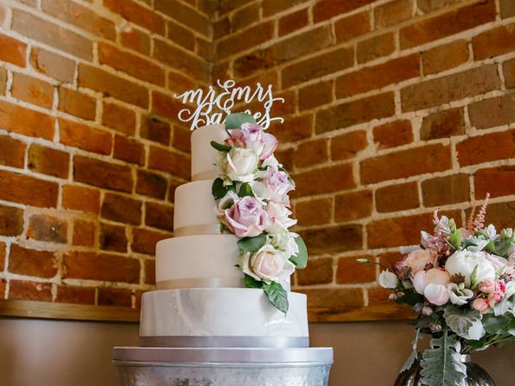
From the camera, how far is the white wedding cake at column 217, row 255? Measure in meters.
I'd estimate 1.510 meters.
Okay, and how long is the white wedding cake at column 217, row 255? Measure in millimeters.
Estimated 361 millimeters.
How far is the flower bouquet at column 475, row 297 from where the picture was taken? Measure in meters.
Depth: 1.538 meters.
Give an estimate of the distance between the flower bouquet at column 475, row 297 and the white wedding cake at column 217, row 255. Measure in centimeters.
Just about 43.7 centimeters.
